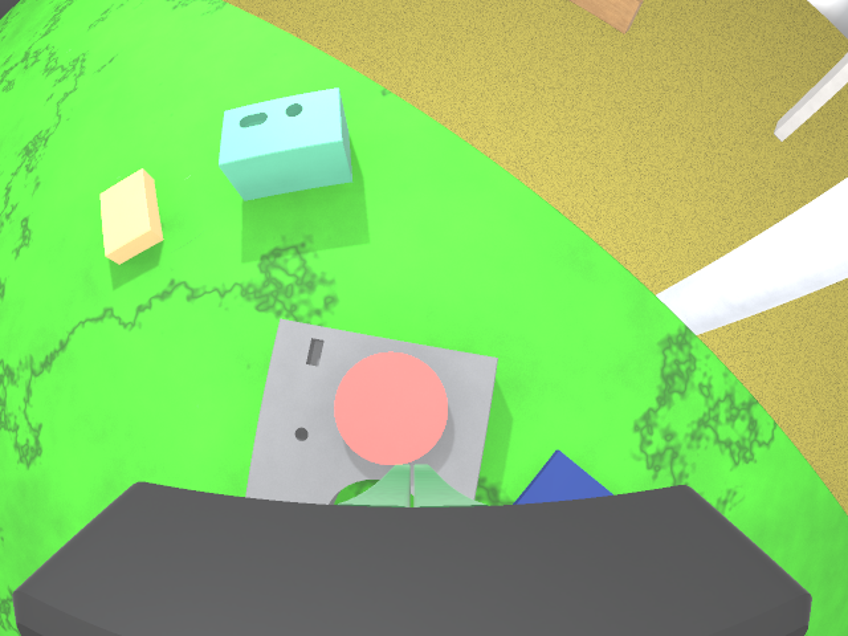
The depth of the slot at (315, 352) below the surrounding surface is 0.3 inches.
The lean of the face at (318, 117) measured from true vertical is 90 deg.
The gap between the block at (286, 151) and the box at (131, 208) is 2.3 inches.
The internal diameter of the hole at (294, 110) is 0.4 inches.
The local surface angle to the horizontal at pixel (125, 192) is 0 deg.
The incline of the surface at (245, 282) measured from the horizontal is 0 deg.
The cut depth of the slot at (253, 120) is 0.3 inches.
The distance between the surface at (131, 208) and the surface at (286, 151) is 4.6 inches.
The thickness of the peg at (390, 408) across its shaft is 2.0 inches.
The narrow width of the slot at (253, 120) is 0.4 inches.
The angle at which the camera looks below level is 77 deg.
